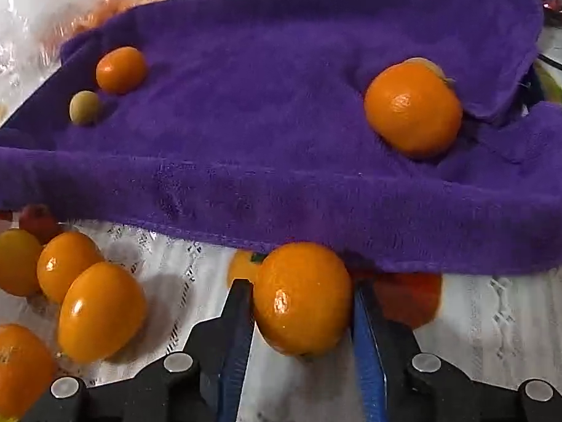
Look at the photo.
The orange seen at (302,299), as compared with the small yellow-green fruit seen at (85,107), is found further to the right in the image.
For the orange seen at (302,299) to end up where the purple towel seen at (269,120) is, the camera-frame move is 1.8 cm to the left, 6.9 cm up and 10.2 cm forward.
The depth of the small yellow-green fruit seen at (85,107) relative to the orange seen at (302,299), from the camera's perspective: farther.
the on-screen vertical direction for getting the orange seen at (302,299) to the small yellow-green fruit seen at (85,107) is up
